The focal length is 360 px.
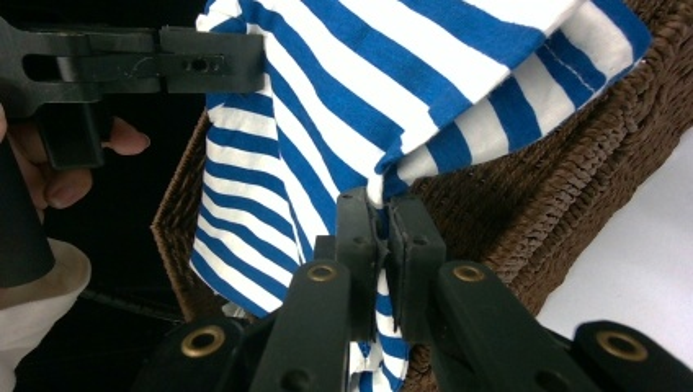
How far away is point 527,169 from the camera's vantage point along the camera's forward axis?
229 millimetres

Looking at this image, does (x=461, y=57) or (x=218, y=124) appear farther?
(x=218, y=124)

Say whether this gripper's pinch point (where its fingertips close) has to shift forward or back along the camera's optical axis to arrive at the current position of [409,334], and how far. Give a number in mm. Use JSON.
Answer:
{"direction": "back", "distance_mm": 36}

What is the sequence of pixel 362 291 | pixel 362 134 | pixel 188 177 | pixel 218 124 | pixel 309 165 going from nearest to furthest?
pixel 362 291
pixel 362 134
pixel 309 165
pixel 218 124
pixel 188 177

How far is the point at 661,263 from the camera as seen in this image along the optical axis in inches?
7.20

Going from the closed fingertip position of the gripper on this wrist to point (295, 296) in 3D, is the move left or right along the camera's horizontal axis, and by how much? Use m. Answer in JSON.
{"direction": "left", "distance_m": 0.018}

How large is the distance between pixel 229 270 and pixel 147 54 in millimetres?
117

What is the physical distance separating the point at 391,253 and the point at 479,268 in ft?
0.074

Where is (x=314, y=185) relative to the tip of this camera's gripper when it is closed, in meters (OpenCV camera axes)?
(-0.021, -0.011, 0.029)

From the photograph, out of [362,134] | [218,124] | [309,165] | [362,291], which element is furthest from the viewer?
[218,124]

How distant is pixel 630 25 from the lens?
10.0cm

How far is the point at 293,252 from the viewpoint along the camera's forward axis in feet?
0.577

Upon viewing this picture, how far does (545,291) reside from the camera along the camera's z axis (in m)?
0.195

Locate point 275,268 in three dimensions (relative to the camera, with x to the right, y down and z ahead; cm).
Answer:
(-3.6, 3.8, 18.4)

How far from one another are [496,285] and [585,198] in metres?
0.115

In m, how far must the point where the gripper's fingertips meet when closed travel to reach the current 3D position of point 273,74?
0.077

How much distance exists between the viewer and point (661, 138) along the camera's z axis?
6.34 inches

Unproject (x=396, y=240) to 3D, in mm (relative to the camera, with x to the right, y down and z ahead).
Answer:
(12, 11, 82)

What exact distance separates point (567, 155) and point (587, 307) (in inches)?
5.19

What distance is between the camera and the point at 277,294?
0.187 meters

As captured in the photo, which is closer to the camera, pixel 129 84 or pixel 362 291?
pixel 362 291

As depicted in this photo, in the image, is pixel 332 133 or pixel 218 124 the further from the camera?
pixel 218 124

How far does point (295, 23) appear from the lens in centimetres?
13.5

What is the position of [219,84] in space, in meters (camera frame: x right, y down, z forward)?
(-0.051, -0.045, 0.144)

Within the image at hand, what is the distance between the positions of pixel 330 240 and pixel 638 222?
192 millimetres

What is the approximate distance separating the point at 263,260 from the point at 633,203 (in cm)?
20.4

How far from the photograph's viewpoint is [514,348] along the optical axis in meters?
0.050
